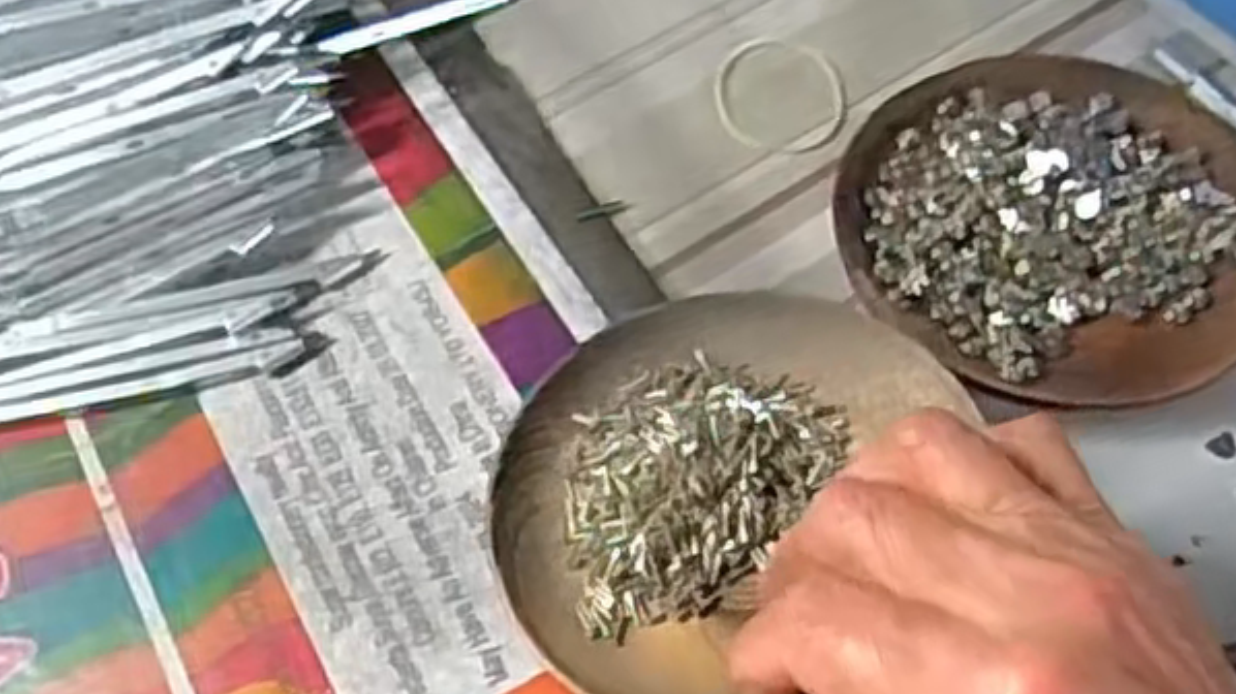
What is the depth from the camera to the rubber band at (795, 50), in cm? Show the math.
Edge pixels: (710, 96), (848, 96)
True size across the view ≈ 4.2 cm
Size in pixels = 848 - 710 = 138 px
Focal length ≈ 1320 px
Distance from the camera = focal length · true size / size in pixels = 1320 · 4.2 / 138 = 40.2 cm
